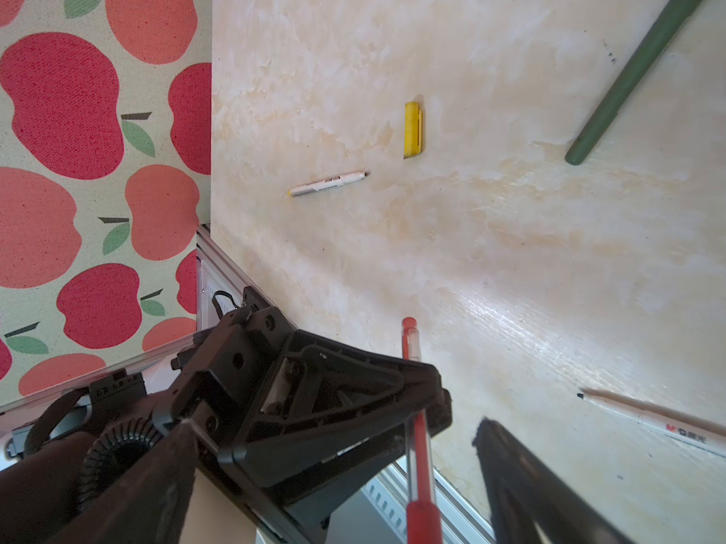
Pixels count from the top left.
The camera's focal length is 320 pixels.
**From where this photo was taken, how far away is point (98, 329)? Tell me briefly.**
Close to 23.3 inches.

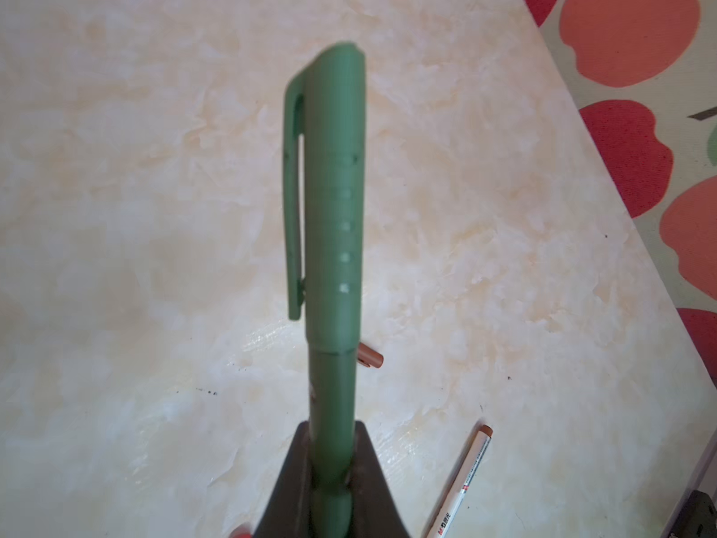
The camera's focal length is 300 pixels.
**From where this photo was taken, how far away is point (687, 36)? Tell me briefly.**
Close to 16.9 inches.

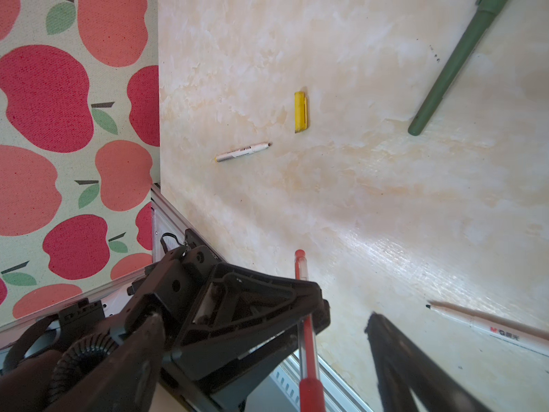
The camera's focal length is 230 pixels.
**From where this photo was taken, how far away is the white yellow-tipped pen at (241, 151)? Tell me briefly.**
Close to 13.5 inches.

